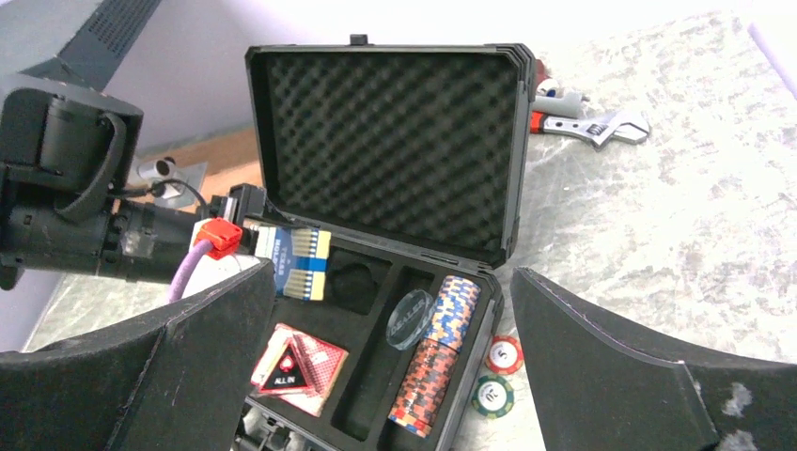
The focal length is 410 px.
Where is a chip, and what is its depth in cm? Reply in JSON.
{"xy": [493, 395], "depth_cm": 39.8}
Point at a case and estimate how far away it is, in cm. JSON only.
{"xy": [391, 124], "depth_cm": 43.7}
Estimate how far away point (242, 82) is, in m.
0.721
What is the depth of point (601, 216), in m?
0.464
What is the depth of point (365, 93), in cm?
43.9
